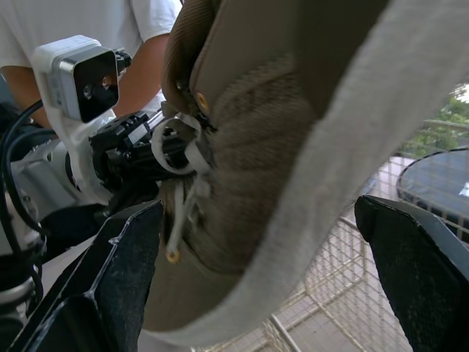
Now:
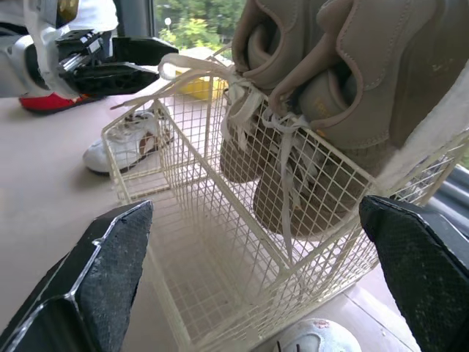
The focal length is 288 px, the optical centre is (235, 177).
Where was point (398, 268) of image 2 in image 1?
on the gripper
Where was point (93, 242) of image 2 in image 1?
on the gripper
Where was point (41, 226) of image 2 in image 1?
out of view
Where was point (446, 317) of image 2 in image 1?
on the gripper
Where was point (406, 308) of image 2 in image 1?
on the gripper
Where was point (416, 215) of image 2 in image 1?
on the gripper
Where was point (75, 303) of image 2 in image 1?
on the gripper
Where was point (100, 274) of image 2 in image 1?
on the gripper
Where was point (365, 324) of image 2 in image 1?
out of view
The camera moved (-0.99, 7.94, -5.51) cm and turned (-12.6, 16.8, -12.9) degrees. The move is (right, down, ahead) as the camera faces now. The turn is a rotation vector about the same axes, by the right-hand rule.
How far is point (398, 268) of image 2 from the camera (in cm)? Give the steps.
In image 1: it moves with the camera, so can't triangulate
Depth by eye ≈ 7.9 cm
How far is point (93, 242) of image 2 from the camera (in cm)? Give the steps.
In image 1: it moves with the camera, so can't triangulate
Depth by eye ≈ 6.7 cm
